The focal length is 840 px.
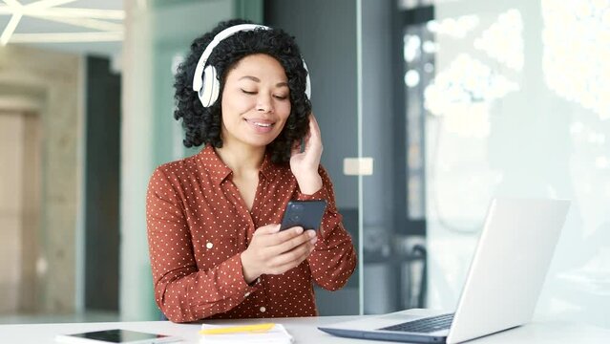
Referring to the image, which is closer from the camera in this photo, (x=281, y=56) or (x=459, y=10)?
(x=281, y=56)

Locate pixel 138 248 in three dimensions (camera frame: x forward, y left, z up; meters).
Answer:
(4.51, 0.90, -0.41)

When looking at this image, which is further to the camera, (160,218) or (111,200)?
(111,200)

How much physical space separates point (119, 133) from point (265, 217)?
2507 millimetres

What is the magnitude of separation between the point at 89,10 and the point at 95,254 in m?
1.29

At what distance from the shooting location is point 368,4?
14.4 feet

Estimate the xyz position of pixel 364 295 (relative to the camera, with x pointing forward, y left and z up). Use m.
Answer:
(4.34, -0.31, -0.64)

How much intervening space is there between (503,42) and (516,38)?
0.07m

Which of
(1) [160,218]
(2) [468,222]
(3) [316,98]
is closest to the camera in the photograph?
(1) [160,218]

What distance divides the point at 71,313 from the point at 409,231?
1.80 m

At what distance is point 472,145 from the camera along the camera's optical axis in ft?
13.0

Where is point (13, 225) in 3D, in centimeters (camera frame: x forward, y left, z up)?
(422, 147, -27)

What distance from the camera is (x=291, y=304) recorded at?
2.13m

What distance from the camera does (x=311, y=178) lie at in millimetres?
2176

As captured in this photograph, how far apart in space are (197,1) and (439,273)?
6.88 feet

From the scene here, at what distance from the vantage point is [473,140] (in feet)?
12.9

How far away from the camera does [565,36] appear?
3.61 m

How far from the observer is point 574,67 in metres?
3.59

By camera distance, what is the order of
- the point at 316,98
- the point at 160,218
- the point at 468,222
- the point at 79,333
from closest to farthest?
the point at 79,333 < the point at 160,218 < the point at 468,222 < the point at 316,98

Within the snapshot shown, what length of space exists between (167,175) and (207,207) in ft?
0.42

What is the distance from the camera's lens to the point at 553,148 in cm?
363

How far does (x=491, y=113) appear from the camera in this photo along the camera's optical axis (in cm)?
388

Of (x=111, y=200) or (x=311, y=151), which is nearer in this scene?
(x=311, y=151)
